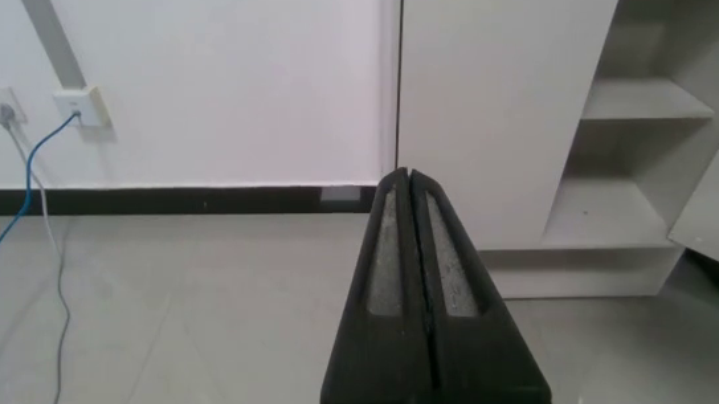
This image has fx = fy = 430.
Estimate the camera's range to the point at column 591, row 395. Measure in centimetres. 51.1 centimetres.
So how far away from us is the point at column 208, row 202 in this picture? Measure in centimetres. 70.2 centimetres.
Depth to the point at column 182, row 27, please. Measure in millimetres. 565 millimetres.
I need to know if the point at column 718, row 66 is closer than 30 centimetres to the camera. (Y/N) N.
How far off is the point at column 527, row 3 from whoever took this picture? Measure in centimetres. 36.1 centimetres.
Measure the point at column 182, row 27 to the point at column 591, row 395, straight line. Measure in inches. 27.1 inches.
